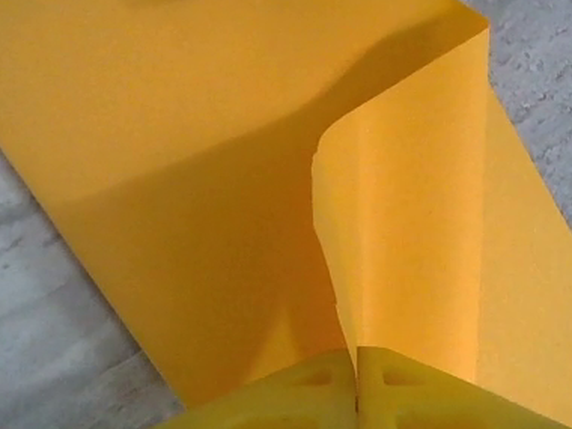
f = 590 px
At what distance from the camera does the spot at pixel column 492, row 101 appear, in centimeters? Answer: Maybe 13.3 cm.
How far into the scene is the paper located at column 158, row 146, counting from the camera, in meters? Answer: The paper located at column 158, row 146 sits about 0.095 m away.
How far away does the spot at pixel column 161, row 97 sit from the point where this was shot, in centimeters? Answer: Roughly 9.6 cm.
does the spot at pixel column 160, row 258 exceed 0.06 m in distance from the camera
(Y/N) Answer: Y.
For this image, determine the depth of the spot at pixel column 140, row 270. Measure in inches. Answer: Approximately 3.6 in.
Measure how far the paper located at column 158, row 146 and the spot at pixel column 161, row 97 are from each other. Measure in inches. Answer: approx 0.3 in
